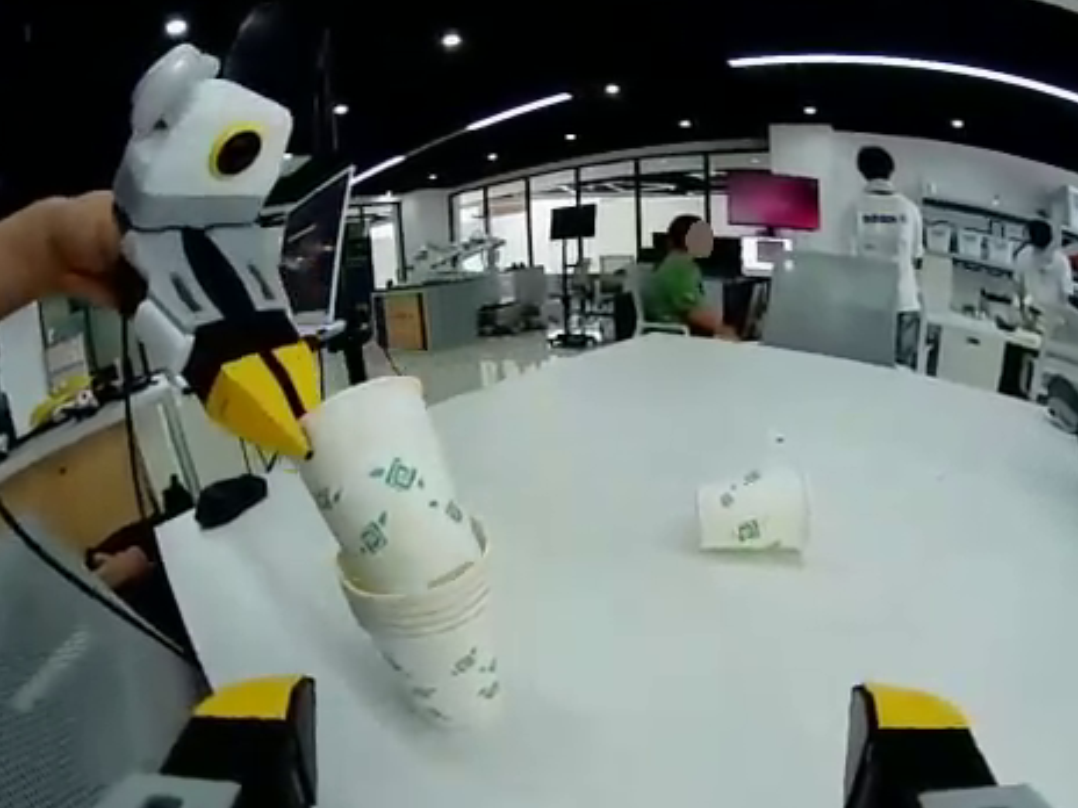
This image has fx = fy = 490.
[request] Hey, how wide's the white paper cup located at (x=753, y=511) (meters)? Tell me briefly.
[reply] 0.06 m
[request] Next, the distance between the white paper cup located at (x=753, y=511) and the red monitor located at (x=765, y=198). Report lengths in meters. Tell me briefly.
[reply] It's about 2.96 m.
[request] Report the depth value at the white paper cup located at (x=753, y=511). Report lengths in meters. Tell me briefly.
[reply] The white paper cup located at (x=753, y=511) sits about 0.34 m away.
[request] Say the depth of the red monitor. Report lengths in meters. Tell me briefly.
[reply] I'd say 2.59 m.
